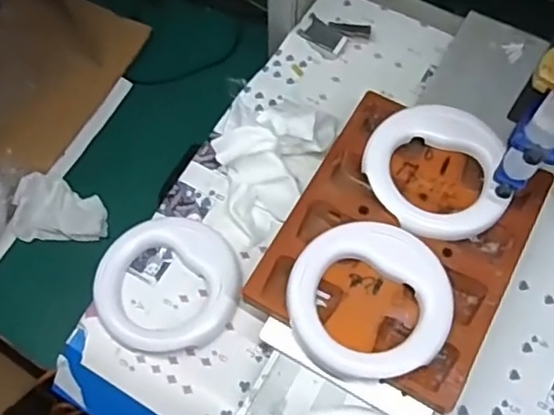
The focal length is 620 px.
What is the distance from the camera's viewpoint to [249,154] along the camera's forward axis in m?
0.61

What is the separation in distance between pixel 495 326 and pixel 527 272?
2.62 inches

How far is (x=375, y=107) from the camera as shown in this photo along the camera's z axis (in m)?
0.60

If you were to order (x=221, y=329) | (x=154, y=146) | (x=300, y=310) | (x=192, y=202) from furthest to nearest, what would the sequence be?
(x=154, y=146) > (x=192, y=202) > (x=221, y=329) > (x=300, y=310)

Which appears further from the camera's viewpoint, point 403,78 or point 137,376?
point 403,78

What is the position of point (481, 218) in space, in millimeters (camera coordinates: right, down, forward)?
(177, 9, 541)

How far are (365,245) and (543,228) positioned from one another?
0.21 metres

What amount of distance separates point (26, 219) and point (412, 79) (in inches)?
19.77

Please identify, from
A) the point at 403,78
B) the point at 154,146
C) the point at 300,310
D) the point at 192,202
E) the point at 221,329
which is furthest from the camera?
the point at 154,146

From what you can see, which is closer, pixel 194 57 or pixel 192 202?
pixel 192 202

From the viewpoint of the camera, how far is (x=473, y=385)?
0.55m

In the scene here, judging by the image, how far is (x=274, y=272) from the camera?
531mm

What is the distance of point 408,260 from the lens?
0.52 metres

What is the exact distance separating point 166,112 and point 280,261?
16.54 inches

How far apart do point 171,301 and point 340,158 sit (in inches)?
8.20

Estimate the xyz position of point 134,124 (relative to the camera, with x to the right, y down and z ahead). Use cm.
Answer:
(-20.0, -11.7, 87.0)

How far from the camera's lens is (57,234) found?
0.79m

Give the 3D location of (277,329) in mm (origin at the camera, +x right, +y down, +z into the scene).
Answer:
(0, 105, 529)

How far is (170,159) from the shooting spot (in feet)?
2.79

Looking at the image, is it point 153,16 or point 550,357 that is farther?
point 153,16

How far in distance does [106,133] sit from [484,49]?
506 millimetres

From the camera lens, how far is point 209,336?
0.56m

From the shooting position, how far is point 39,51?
840 mm
